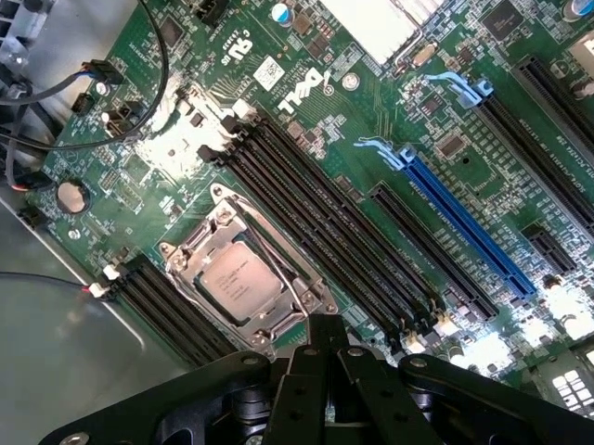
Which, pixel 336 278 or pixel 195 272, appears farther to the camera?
pixel 195 272

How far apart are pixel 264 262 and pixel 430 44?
0.14 m

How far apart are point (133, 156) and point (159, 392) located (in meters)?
0.17

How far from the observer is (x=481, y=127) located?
0.555 feet

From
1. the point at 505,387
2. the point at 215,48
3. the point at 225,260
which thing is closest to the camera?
the point at 505,387

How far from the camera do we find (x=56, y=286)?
237mm

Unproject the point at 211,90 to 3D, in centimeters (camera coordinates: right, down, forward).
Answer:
(-4.6, -7.3, 19.5)

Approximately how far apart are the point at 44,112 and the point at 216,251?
15.6 centimetres

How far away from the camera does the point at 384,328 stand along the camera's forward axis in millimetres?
207

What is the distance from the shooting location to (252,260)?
0.21 metres

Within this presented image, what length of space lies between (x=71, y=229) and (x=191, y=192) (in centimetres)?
10.0

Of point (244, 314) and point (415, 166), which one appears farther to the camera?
point (244, 314)

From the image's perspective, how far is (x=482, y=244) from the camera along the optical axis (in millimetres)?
175

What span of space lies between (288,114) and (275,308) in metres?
0.11

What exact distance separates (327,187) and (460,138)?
0.225 ft

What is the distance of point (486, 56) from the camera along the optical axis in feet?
0.53

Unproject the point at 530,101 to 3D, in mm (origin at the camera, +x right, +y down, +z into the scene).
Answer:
(105, -56, 162)

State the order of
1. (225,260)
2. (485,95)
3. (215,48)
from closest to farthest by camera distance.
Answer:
1. (485,95)
2. (215,48)
3. (225,260)

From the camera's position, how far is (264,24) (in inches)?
7.03

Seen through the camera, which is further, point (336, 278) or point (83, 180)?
point (83, 180)

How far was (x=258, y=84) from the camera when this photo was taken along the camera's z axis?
18.8 cm

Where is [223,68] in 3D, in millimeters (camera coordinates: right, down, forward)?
(-38, -83, 190)

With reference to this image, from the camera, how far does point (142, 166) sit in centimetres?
22.0
